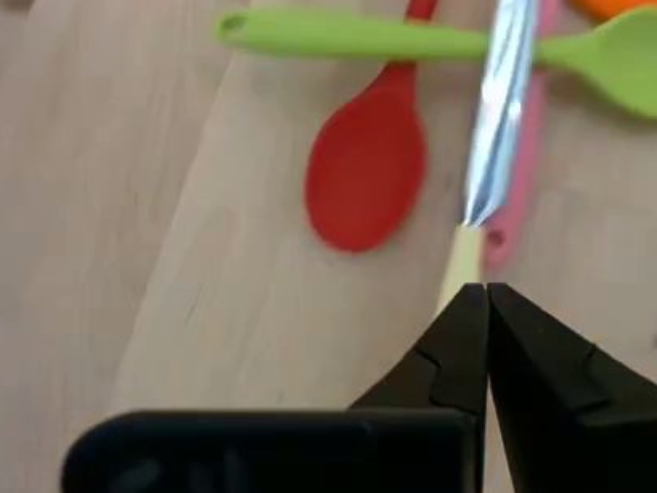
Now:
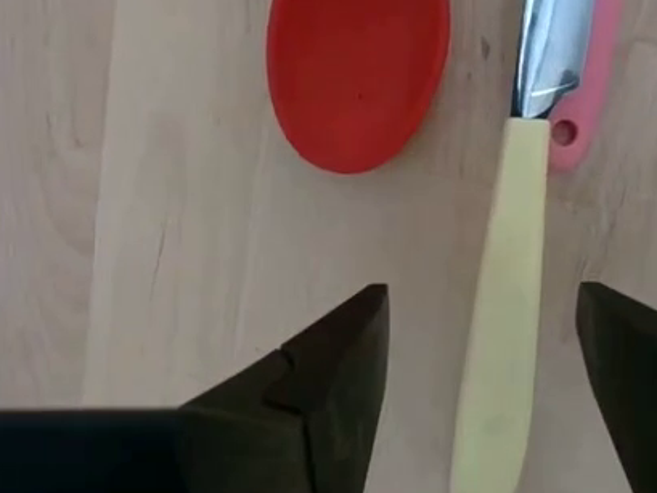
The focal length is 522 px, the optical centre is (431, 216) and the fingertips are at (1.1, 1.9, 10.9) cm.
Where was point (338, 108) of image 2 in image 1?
[348, 208]
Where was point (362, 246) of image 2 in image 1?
[350, 301]
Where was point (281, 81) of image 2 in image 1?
[312, 190]
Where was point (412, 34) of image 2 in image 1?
[401, 169]
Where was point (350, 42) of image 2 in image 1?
[361, 170]
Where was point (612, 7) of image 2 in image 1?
[528, 164]
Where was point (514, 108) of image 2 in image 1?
[462, 217]
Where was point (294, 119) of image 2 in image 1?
[318, 213]
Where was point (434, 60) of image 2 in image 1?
[413, 185]
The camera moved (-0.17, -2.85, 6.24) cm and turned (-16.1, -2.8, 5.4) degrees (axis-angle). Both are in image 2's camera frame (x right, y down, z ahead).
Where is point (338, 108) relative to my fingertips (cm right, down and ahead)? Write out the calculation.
In image 1: (348, 208)
Lens distortion: small
With the camera's turn undone = (348, 208) rotated by (16.1, 2.8, -5.4) degrees = (364, 65)
Shift in y = 65 − 108 = -43 px
Pixels from centre = 65 − 216 = -151 px
Depth = (focal length × move down − pixels from centre × move ahead) ÷ shift = (522 × (-2.85) − (-151) × 6.24) ÷ (-43) = (-1487.7 − (-942.24)) ÷ (-43) = -545.46 ÷ (-43) = 12.7 cm
Right of the camera = (x − centre x) × depth ÷ focal length = (338 − 431) × 12.7 ÷ 522 = -2.3 cm
Down from the camera = (y − centre y) × depth ÷ focal length = (108 − 216) × 12.7 ÷ 522 = -2.6 cm
From the fingertips = (right, down, depth) − fingertips = (-2.3, -2.6, 12.7) − (1.1, 1.9, 10.9) = (-3.4, -4.5, 1.8) cm
Between the fingers? no
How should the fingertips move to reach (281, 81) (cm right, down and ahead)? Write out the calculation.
In image 1: (312, 190)
Lens distortion: small
With the camera's turn undone = (312, 190) rotated by (16.1, 2.8, -5.4) degrees = (324, 49)
Shift in x = 324 − 281 = 43 px
Pixels from centre = 324 − 431 = -107 px
Depth = (focal length × move right − pixels from centre × move ahead) ÷ shift = (522 × (-0.17) − (-107) × 6.24) ÷ 43 = (-88.74 − (-667.68)) ÷ 43 = 578.94 ÷ 43 = 13.5 cm
Right of the camera = (x − centre x) × depth ÷ focal length = (281 − 431) × 13.5 ÷ 522 = -3.9 cm
Down from the camera = (y − centre y) × depth ÷ focal length = (81 − 216) × 13.5 ÷ 522 = -3.5 cm
From the fingertips = (right, down, depth) − fingertips = (-3.9, -3.5, 13.5) − (1.1, 1.9, 10.9) = (-5.0, -5.4, 2.6) cm
Between the fingers? no
